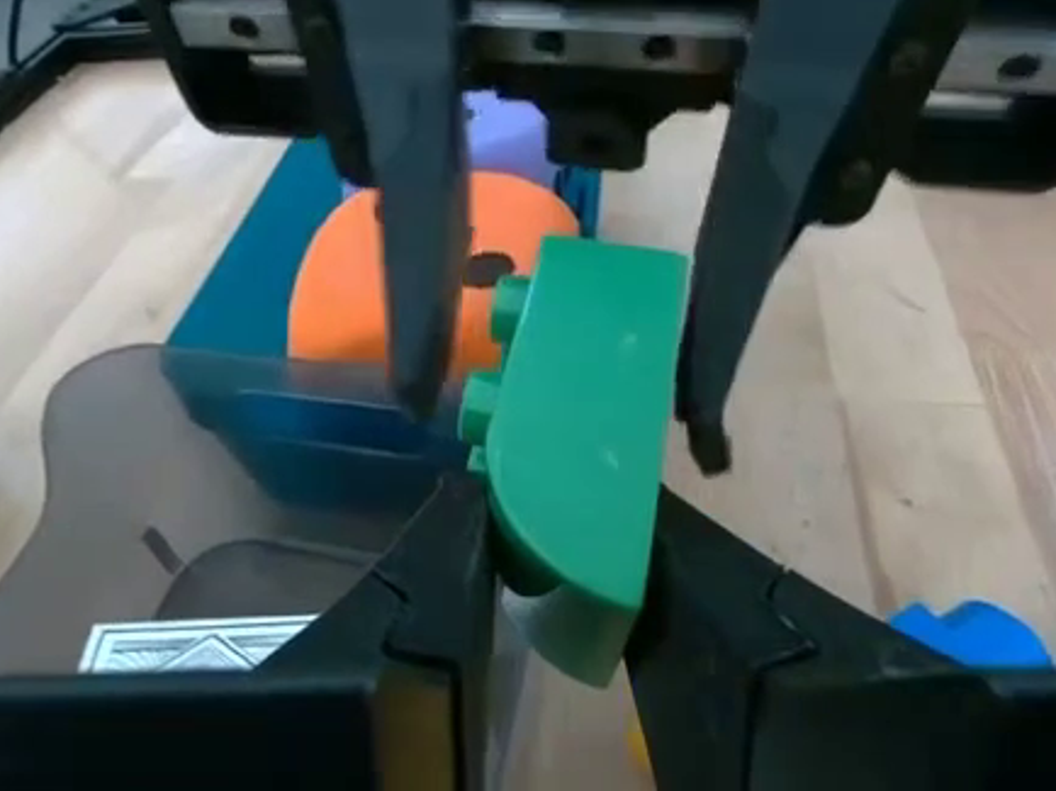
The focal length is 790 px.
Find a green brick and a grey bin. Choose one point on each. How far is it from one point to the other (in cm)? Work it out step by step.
Green brick: pixel (585, 402), depth ≈ 9.0 cm
Grey bin: pixel (100, 424), depth ≈ 22.0 cm
Offset across the image ≈ 11.7 cm
Depth offset = 22.0 - 9.0 = 13.0 cm
Distance = sqrt(offset across the image^2 + depth offset^2) = sqrt(11.7^2 + 13.0^2) = 17.5 cm
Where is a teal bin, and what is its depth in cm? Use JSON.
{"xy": [256, 390], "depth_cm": 21.2}
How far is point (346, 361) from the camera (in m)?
0.209
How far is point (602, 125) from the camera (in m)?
0.161
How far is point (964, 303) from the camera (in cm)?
29.7
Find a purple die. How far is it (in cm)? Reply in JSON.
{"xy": [512, 135], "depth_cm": 26.6}
